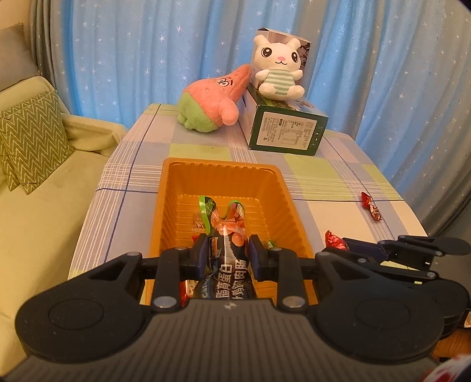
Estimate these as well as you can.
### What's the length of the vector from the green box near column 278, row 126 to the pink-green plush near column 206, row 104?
Approximately 0.193m.

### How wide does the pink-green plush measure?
Approximately 0.202m.

